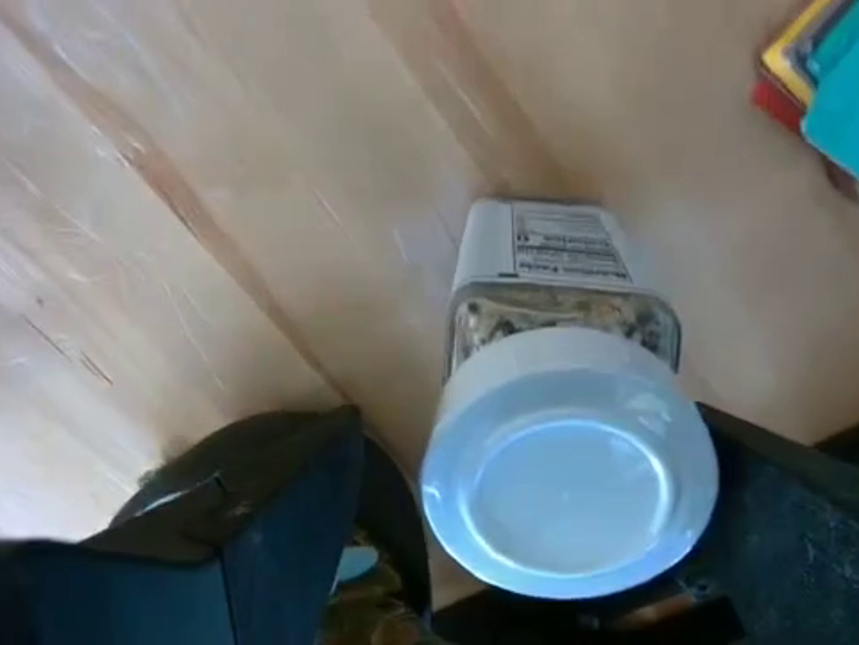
gripper opening for the white lid @ (569, 473): 4.1 centimeters
